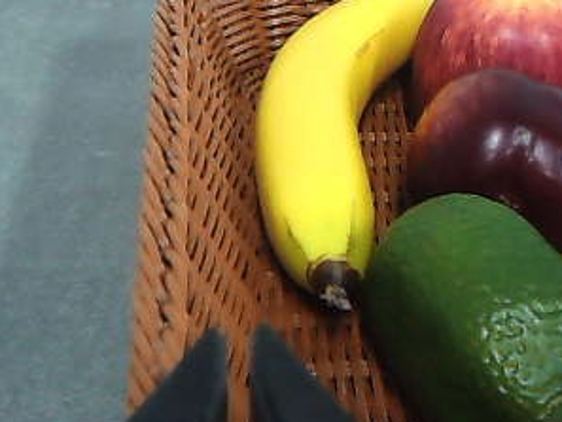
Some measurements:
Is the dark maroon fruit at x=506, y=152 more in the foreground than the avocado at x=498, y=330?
no
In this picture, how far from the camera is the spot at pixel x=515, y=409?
21.6 centimeters
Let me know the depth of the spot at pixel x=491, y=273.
23.3 centimeters
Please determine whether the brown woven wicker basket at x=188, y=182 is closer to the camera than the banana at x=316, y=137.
yes
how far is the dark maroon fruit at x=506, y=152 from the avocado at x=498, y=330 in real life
7.8 centimeters
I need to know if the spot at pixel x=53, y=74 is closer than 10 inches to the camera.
no
